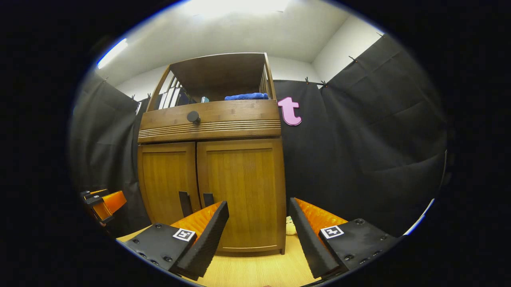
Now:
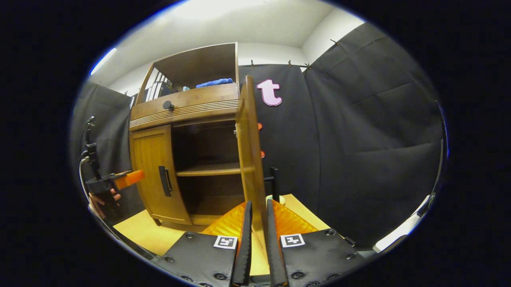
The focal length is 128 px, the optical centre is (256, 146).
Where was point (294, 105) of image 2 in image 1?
[313, 125]
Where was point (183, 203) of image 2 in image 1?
hidden
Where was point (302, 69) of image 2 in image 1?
[319, 87]
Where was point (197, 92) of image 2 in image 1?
[230, 105]
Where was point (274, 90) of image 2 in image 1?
[294, 108]
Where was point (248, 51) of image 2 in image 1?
hidden
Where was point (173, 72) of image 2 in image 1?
[190, 78]
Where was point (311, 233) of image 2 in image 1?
on the gripper
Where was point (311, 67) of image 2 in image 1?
[328, 85]
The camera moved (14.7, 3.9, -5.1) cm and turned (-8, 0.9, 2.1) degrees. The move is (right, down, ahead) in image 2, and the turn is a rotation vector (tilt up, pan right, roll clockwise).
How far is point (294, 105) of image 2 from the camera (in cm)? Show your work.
In image 1: (313, 125)
Lens distortion: too large to triangulate
Estimated depth: about 110.1 cm
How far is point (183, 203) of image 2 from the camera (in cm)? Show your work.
In image 1: hidden, so can't triangulate
Estimated depth: about 46.2 cm
